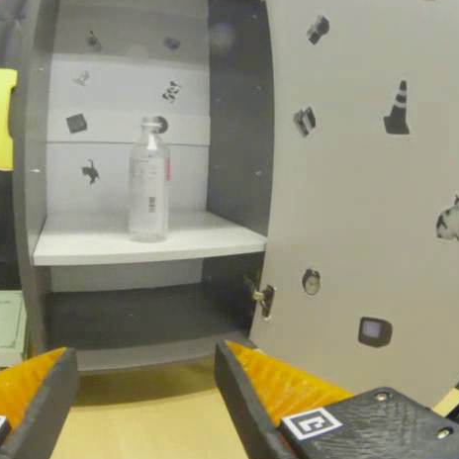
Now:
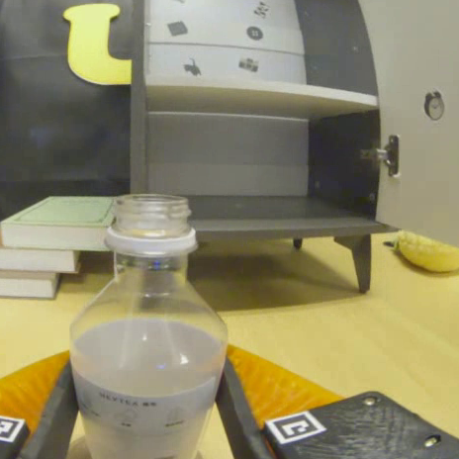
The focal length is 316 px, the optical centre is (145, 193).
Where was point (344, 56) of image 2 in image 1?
[245, 179]
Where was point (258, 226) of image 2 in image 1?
[145, 359]
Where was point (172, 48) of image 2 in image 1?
[69, 149]
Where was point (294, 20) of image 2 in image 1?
[205, 103]
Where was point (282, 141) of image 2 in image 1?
hidden
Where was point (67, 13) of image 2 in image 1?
out of view
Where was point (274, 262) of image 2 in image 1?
hidden
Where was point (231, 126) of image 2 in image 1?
hidden
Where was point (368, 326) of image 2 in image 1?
hidden
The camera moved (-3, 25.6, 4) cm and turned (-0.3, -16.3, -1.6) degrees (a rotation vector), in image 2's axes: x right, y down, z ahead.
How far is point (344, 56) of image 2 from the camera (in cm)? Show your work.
In image 1: (245, 179)
Lens distortion: too large to triangulate
Depth by eye: about 45.5 cm
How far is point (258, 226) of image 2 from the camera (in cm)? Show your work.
In image 1: (145, 359)
Lens distortion: too large to triangulate
Depth by eye: about 39.4 cm
